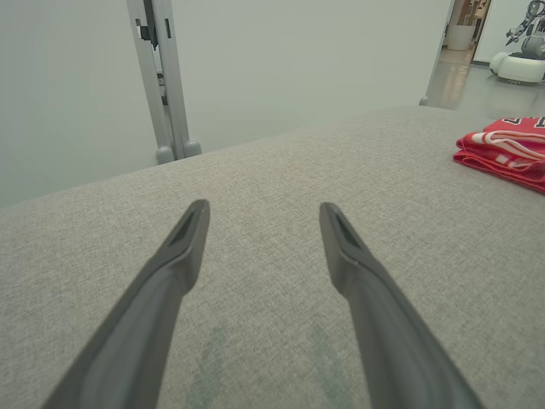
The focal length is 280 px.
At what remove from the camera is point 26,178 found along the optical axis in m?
0.502

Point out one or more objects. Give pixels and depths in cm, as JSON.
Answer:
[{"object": "garment", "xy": [534, 159], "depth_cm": 25.5}]

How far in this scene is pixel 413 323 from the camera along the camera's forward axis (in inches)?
2.68

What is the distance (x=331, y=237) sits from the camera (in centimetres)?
9.9

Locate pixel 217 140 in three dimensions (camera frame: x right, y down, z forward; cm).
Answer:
(-14.6, -17.2, 72.1)

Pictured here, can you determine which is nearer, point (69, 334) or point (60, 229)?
point (69, 334)

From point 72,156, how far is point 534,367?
2.275ft

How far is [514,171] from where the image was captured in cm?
26.5

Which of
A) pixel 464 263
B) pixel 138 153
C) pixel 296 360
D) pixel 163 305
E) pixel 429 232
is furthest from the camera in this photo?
pixel 138 153

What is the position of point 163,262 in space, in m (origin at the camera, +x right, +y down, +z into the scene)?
(-0.029, 0.015, 0.072)

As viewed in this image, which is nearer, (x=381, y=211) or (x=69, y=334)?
(x=69, y=334)

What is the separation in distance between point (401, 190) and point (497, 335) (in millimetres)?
131

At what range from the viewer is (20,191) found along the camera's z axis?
1.660 ft

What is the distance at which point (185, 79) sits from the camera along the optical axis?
0.602 metres

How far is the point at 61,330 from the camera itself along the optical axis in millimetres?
127

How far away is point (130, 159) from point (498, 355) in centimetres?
66.8

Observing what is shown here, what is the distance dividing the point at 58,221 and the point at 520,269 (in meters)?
0.322

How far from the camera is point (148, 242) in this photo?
0.180 meters
